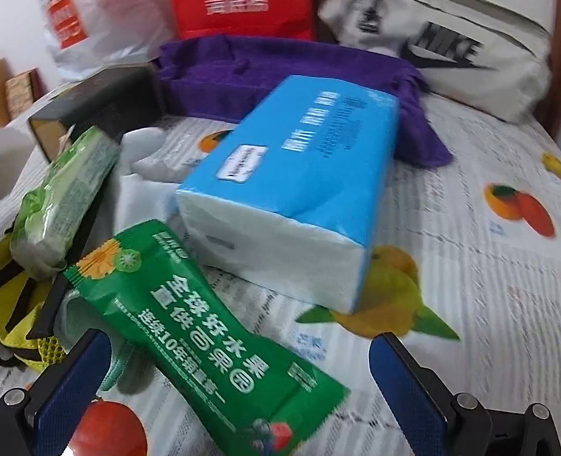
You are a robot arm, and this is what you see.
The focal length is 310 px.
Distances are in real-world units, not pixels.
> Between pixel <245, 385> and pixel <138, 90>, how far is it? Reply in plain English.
About 27.2 cm, straight-line.
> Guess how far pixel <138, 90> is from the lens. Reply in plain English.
It's 25.3 cm away.
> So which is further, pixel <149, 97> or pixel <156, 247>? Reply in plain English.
Pixel <149, 97> is the more distant one.
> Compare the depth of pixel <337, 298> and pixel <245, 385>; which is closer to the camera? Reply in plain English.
Pixel <245, 385>, it seems.
